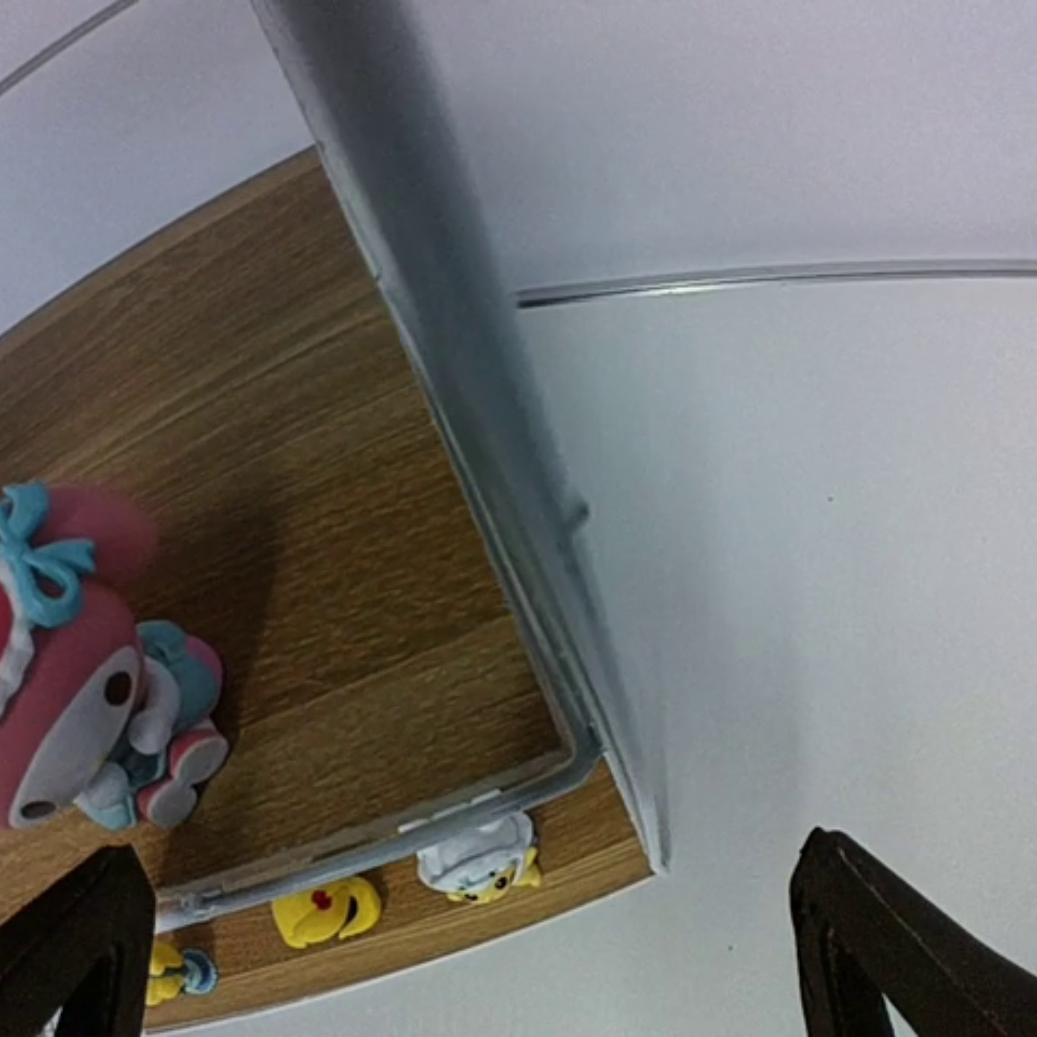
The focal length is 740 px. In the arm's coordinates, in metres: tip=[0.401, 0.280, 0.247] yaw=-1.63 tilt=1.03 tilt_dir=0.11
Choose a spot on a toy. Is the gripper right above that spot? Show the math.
Toy: at (340, 908)
Where the gripper would land: (625, 909)
Offset right in the picture ≈ -0.113 m
Offset up in the picture ≈ 0.002 m
Picture right, in the arm's axes = (cos(yaw), sin(yaw)) = (cos(-1.63), sin(-1.63)) = (-0.059, -0.998)
Picture up, in the arm's axes = (-sin(yaw), cos(yaw)) = (0.998, -0.059)
Move = offset right × picture right + offset up × picture up = -0.113 × (-0.059, -0.998) + 0.002 × (0.998, -0.059) = (0.009, 0.113) m
Target = tip + move = (0.401, 0.280) + (0.009, 0.113) = (0.410, 0.393) m
Length of the move = √(0.009² + 0.113²) = 0.113 m
Lined up (within 0.02 m)? 0.113 ≥ 0.02, so no
